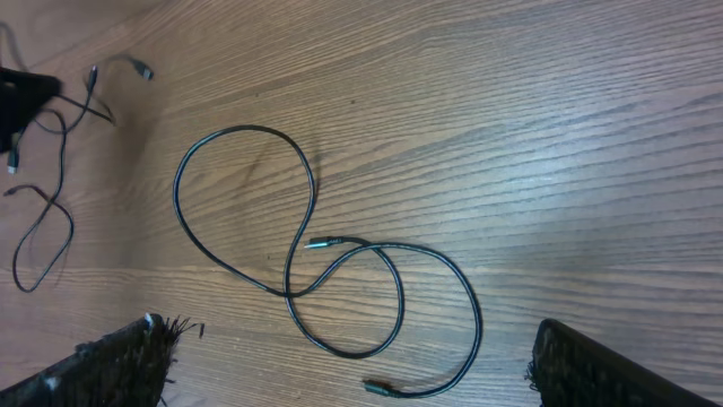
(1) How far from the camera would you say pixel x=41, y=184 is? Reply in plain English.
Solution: It's roughly 26.0 inches from the lens.
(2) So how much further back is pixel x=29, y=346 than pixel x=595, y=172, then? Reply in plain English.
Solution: Around 14.8 inches deeper.
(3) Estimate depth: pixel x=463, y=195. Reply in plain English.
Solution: Somewhere near 12.7 inches.
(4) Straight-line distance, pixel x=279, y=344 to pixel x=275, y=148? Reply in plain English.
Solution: My estimate is 8.6 inches.
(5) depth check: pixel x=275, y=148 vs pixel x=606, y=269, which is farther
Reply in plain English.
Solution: Pixel x=275, y=148 lies farther out.
